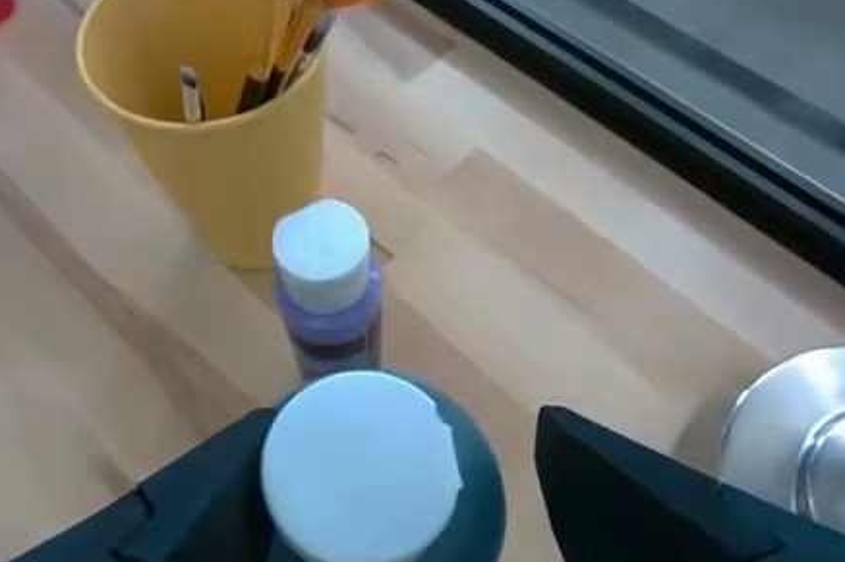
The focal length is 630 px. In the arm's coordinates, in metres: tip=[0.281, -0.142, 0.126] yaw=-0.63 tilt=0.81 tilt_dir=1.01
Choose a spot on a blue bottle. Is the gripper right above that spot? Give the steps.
Blue bottle: pixel (362, 497)
Where the gripper would land: (422, 443)
Offset right in the image ~ -0.009 m
Offset up in the image ~ -0.014 m
Image right, in the arm's axes = (cos(yaw), sin(yaw)) = (cos(-0.63), sin(-0.63)) = (0.808, -0.589)
Image up, in the arm's axes = (-sin(yaw), cos(yaw)) = (0.589, 0.808)
Move = offset right * image right + offset up * image up = -0.009 * (0.808, -0.589) + (-0.014) * (0.589, 0.808) = (-0.016, -0.006) m
Target = tip + move = (0.281, -0.142) + (-0.016, -0.006) = (0.265, -0.148) m
Length of the move = sqrt((-0.016)**2 + (-0.006)**2) = 0.017 m
Lined up (within 0.02 m)? 0.017 < 0.02, so yes
